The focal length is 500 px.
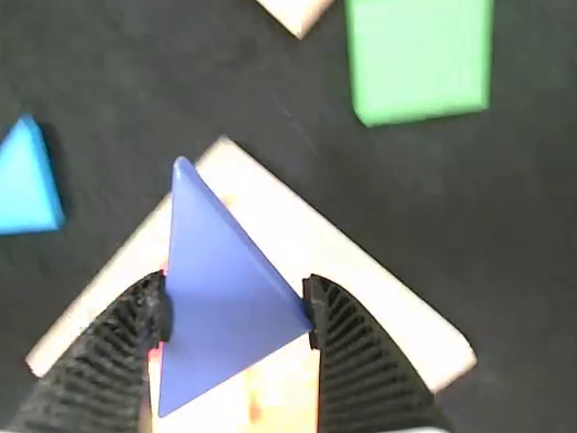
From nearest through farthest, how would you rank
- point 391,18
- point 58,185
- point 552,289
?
1. point 391,18
2. point 58,185
3. point 552,289

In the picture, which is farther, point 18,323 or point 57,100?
point 18,323

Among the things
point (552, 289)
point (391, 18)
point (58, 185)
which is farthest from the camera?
point (552, 289)

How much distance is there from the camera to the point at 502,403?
0.215m

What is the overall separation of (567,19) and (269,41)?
0.088 m

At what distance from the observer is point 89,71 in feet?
0.503

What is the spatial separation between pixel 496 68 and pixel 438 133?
0.025 meters

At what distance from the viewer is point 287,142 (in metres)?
0.166

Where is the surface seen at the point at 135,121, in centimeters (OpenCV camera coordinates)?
(-4.9, -3.1, 16.0)

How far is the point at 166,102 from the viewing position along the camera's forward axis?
6.24 inches

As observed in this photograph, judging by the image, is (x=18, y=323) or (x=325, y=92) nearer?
(x=325, y=92)

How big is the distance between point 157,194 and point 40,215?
0.039 meters

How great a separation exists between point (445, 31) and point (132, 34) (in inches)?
3.60

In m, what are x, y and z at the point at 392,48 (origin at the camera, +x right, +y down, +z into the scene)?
(0.030, -0.048, 0.148)

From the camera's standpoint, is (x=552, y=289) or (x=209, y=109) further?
(x=552, y=289)

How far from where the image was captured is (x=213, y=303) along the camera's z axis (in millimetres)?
120

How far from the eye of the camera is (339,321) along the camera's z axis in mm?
113

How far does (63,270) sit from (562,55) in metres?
0.181

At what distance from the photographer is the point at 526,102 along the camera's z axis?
0.164 m

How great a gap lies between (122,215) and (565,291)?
0.164 meters

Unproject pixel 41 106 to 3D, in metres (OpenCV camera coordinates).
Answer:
(-0.079, -0.035, 0.157)

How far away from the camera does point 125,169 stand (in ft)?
0.546

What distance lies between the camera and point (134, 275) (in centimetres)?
17.6
